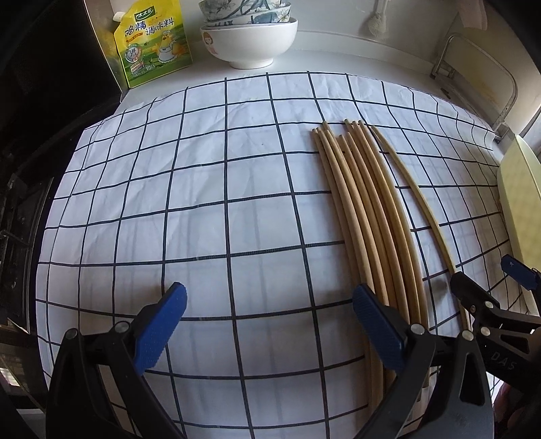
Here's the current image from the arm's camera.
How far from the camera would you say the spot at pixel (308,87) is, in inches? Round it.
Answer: 7 in
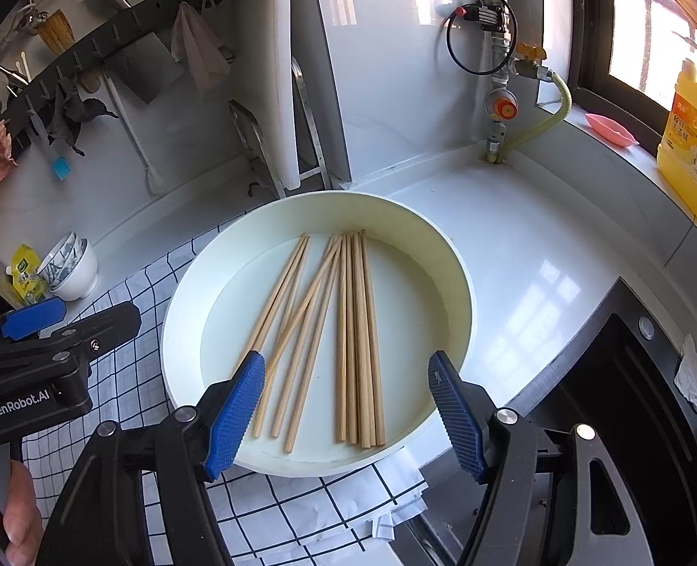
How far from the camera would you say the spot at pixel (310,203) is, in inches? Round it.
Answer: 13 in
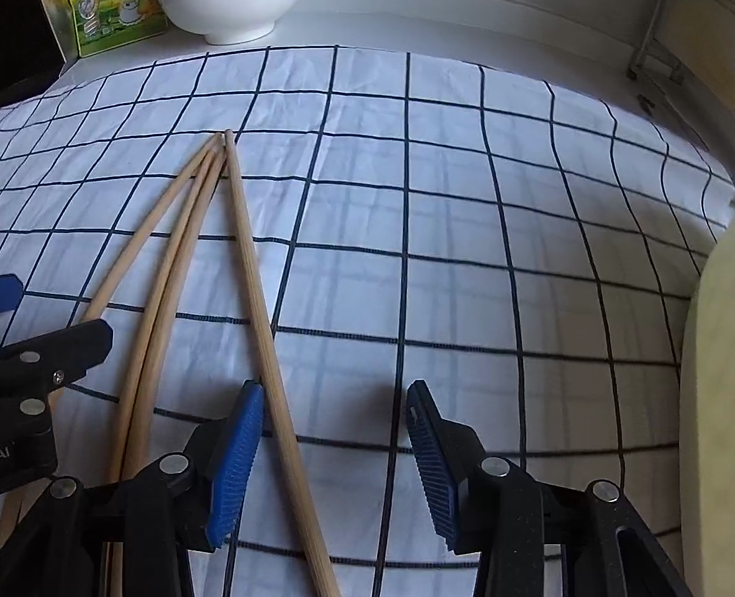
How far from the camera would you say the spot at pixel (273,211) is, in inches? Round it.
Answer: 7 in
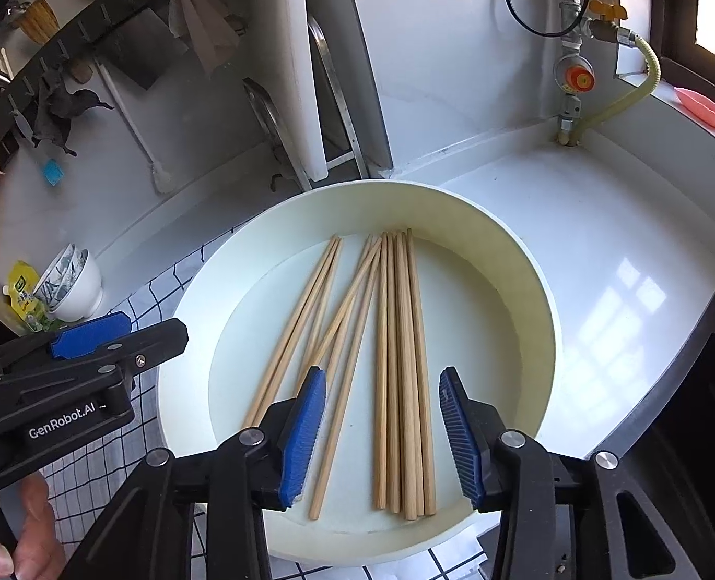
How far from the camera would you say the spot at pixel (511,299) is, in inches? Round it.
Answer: 9 in
